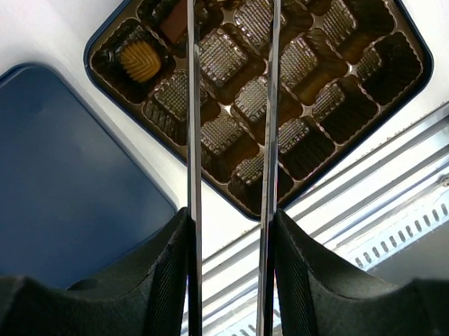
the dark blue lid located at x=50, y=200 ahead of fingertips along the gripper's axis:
99 millimetres.
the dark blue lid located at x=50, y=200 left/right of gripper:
Left.
